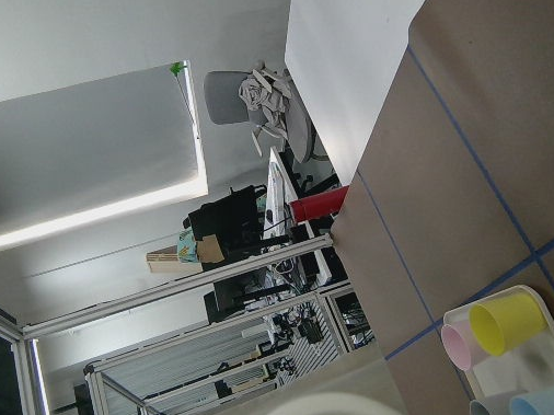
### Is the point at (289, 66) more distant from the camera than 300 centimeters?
no

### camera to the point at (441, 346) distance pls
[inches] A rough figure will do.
The depth of the point at (441, 346) is 41 inches.

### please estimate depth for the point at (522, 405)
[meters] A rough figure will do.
The depth of the point at (522, 405) is 0.69 meters.

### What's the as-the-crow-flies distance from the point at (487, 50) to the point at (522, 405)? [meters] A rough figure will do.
Going straight from the point at (487, 50) to the point at (522, 405) covers 0.49 meters.

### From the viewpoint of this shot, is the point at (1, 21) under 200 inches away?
yes

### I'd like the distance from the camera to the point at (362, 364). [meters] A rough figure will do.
The distance from the camera to the point at (362, 364) is 1.89 meters.

